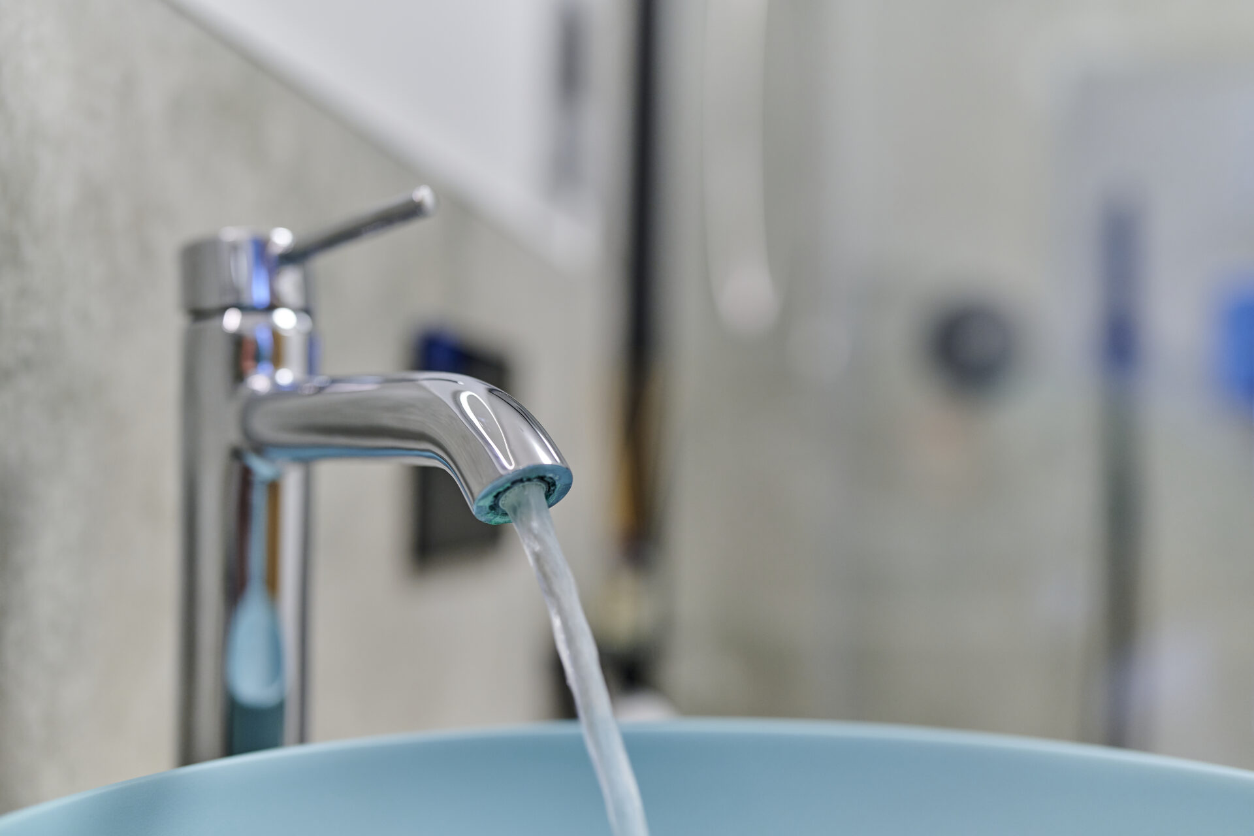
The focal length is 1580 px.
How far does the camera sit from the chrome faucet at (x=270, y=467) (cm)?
around 62 cm
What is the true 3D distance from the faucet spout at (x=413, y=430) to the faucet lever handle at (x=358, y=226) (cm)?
around 11 cm
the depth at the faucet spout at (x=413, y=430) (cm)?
around 54 cm
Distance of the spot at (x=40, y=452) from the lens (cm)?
around 63 cm
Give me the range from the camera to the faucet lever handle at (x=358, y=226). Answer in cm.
around 61 cm
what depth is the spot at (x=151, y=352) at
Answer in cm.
around 71 cm
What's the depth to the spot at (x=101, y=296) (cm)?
around 67 cm
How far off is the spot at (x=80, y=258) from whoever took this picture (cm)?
around 65 cm
